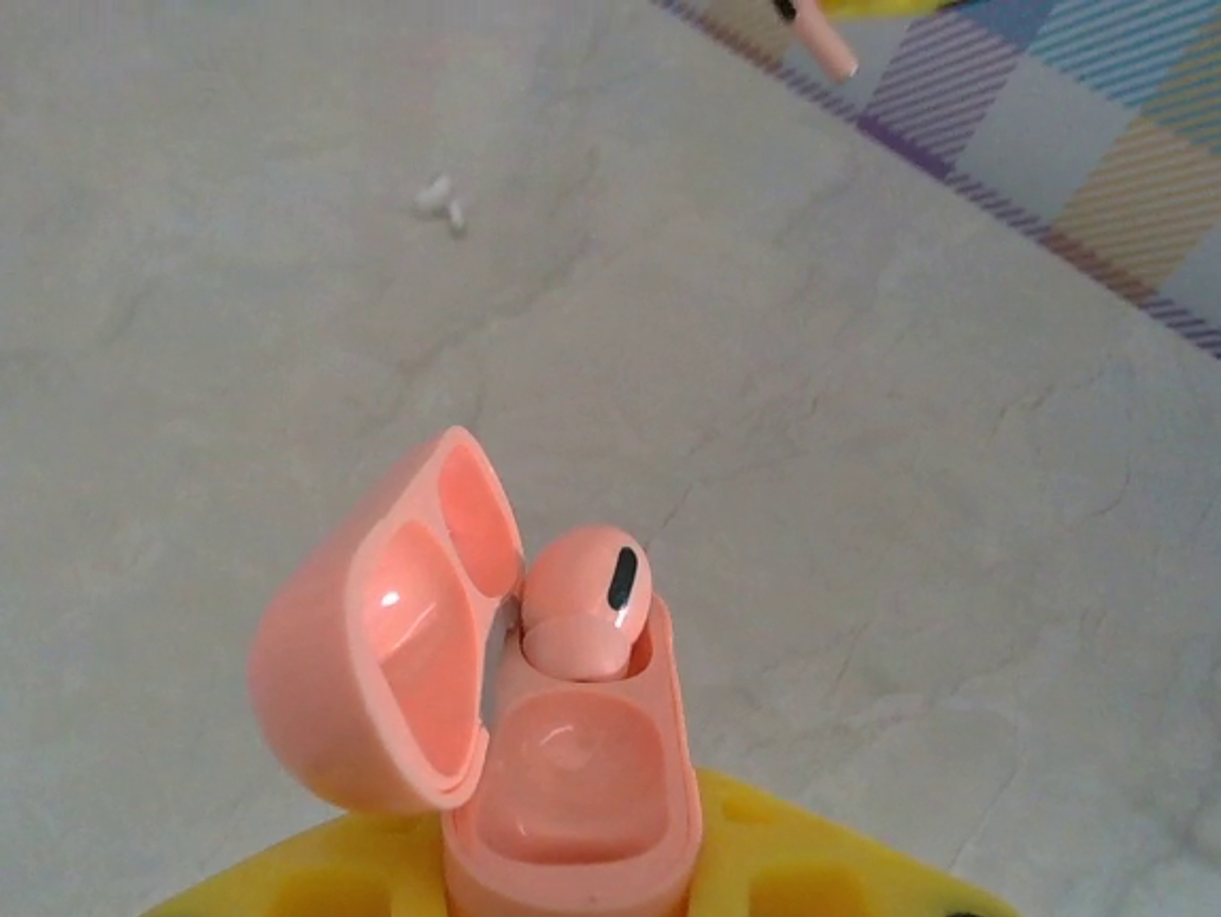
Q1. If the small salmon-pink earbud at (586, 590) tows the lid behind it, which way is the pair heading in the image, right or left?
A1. right

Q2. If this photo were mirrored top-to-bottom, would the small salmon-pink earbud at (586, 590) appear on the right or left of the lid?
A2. right

